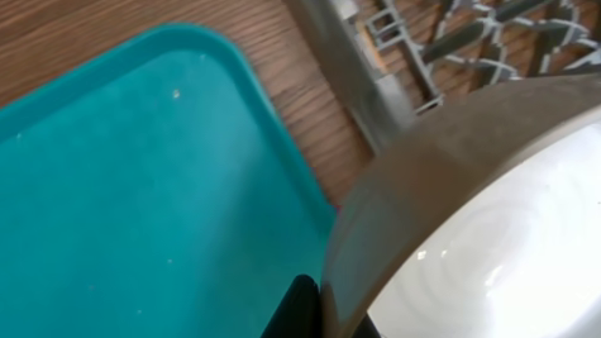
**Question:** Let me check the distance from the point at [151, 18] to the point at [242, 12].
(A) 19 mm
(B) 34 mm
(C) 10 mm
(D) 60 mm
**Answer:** (D) 60 mm

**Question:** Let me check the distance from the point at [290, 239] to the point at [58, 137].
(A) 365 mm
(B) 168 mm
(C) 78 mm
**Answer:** (B) 168 mm

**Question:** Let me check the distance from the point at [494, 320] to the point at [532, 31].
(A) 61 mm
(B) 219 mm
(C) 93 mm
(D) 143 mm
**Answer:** (B) 219 mm

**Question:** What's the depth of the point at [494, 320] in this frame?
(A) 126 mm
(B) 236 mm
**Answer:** (A) 126 mm

